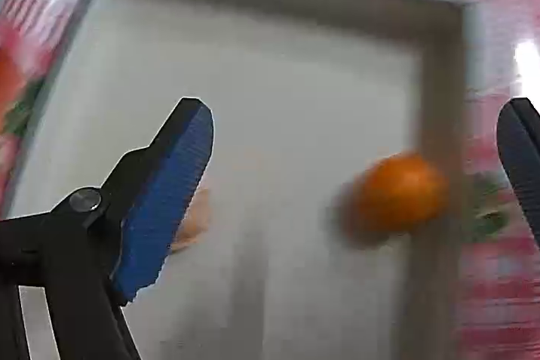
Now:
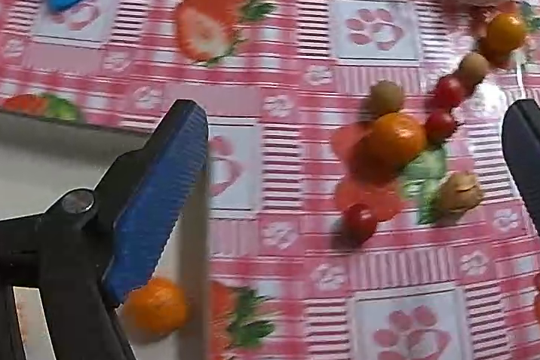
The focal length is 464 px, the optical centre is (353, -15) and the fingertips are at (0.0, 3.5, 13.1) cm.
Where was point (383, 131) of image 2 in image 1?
out of view
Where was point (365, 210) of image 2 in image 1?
out of view
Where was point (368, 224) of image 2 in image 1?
out of view
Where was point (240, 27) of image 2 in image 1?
out of view
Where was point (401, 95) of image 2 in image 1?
out of view
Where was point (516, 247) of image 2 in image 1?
out of view
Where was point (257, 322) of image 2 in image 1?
[493, 214]
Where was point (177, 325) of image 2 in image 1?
[430, 213]
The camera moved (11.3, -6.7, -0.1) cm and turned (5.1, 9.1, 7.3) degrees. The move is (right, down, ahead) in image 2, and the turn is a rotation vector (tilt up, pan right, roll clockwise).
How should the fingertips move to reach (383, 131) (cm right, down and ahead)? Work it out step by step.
Match in image 1: out of view, so can't triangulate
Estimated depth ≈ 29.3 cm
Right of the camera ≈ 2.0 cm
Down from the camera ≈ 9.6 cm
Offset = (right, down, depth) - fingertips = (2.0, 9.6, 29.3) - (0.0, 3.5, 13.1) = (2.0, 6.1, 16.2) cm
Between the fingers? no
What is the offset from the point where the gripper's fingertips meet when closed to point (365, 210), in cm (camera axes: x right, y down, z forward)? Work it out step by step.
Match in image 1: out of view, so can't triangulate
Estimated depth ≈ 26.2 cm
Right of the camera ≈ 0.7 cm
Down from the camera ≈ 13.9 cm
Offset = (right, down, depth) - fingertips = (0.7, 13.9, 26.2) - (0.0, 3.5, 13.1) = (0.7, 10.4, 13.1) cm
Between the fingers? no
